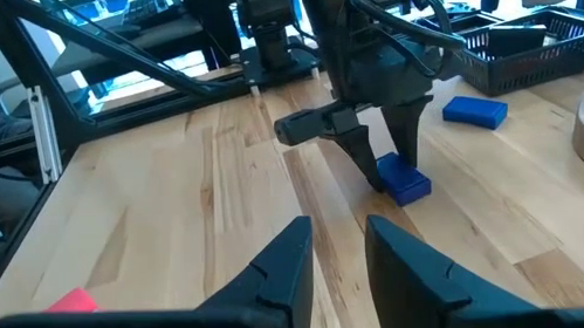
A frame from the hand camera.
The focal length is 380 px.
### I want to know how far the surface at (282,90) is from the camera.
635 mm

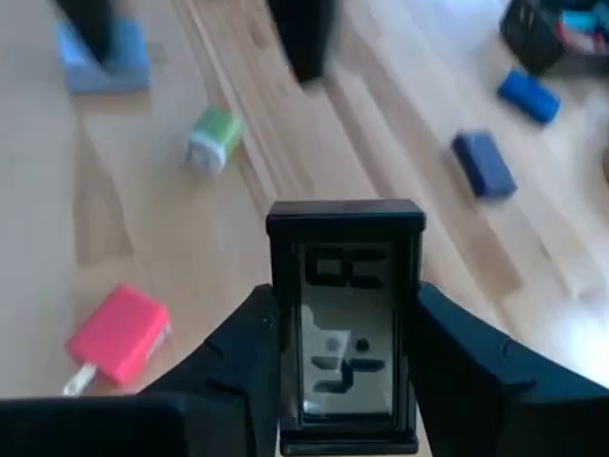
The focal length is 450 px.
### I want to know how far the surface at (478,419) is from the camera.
67 mm

